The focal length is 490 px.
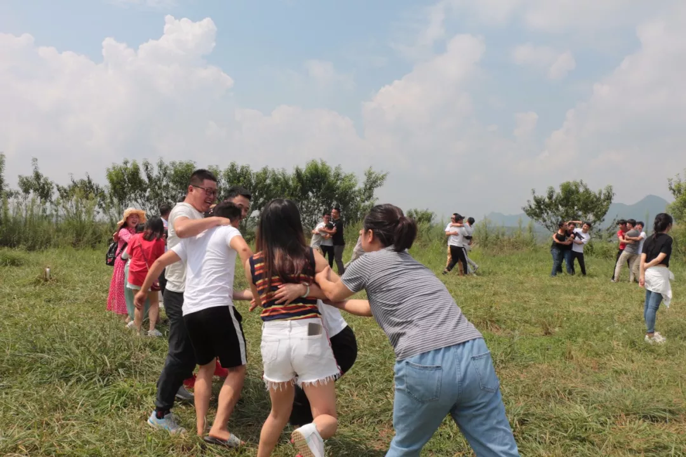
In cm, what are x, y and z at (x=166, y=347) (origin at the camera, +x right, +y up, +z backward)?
(-170, -115, -473)

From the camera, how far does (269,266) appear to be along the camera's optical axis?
2.48m

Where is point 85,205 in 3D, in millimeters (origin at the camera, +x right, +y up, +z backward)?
(-8825, 773, -16797)

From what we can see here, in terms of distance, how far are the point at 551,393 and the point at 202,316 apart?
2.74 meters

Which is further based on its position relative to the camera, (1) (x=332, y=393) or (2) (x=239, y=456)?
(2) (x=239, y=456)

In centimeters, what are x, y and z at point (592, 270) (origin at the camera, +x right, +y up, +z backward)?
(668, -113, -1313)

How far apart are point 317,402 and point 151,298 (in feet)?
11.8

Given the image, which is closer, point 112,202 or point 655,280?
point 655,280

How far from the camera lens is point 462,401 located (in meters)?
2.06

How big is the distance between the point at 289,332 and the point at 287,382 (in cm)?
28

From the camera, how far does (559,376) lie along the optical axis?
4.30m

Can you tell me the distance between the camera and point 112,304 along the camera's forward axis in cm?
626

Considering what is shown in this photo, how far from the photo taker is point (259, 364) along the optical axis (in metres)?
4.48

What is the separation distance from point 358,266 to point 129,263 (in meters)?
4.16

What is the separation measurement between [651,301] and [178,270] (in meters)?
5.24

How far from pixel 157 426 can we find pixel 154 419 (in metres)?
0.05

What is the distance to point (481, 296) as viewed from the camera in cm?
822

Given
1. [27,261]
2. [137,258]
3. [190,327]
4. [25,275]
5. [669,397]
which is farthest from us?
[27,261]

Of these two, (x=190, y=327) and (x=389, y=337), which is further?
(x=190, y=327)

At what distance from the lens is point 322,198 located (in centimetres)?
2402

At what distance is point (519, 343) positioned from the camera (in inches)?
212

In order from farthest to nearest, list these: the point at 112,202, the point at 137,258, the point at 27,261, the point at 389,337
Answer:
the point at 112,202, the point at 27,261, the point at 137,258, the point at 389,337

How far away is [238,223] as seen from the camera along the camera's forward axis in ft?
11.0
